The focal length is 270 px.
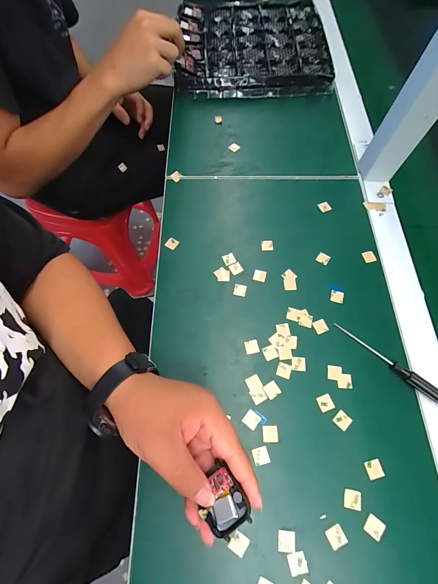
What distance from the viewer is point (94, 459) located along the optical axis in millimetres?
295

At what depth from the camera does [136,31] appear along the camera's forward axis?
1.222ft

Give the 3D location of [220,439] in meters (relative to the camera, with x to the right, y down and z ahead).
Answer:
(0.001, 0.120, 0.221)

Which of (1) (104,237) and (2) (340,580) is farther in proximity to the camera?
(1) (104,237)

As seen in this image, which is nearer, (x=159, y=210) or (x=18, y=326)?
(x=18, y=326)

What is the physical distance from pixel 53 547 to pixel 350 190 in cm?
55.6

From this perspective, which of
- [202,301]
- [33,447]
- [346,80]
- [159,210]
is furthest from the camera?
[159,210]

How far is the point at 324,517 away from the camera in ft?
0.838

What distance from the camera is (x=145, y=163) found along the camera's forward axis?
0.657 meters

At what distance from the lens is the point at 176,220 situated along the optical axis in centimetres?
38.7

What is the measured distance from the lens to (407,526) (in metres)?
0.252

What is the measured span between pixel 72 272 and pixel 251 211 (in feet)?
0.824

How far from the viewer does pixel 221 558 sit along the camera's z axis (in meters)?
0.245

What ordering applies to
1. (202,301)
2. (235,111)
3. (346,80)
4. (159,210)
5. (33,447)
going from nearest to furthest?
(33,447), (202,301), (235,111), (346,80), (159,210)

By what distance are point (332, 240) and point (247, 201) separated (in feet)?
0.444

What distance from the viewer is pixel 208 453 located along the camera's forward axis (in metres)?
0.247

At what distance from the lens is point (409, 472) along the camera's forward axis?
0.267m

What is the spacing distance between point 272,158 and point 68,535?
0.580 m

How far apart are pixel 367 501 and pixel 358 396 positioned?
9.4 centimetres

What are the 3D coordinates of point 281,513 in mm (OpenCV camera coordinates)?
(60, 211, 257)

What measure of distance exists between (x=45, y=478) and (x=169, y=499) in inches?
4.56

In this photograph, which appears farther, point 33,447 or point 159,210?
point 159,210

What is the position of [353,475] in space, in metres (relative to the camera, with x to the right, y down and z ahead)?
(0.134, 0.182, 0.270)
